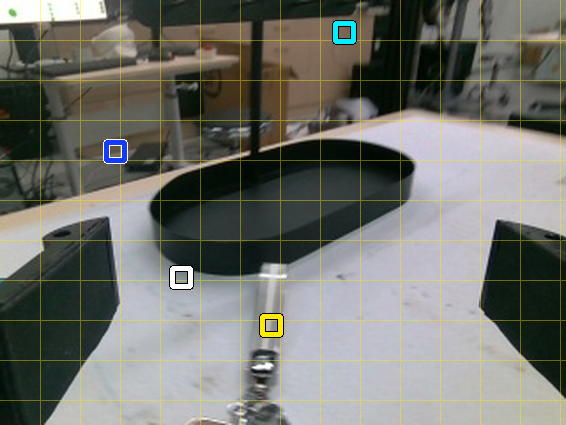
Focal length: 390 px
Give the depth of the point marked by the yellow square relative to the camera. About 0.23 metres
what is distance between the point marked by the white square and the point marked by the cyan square About 3.32 metres
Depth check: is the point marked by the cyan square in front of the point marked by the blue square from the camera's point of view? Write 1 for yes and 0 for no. 0
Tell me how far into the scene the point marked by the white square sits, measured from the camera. About 0.29 metres
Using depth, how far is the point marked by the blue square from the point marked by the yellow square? About 2.54 metres
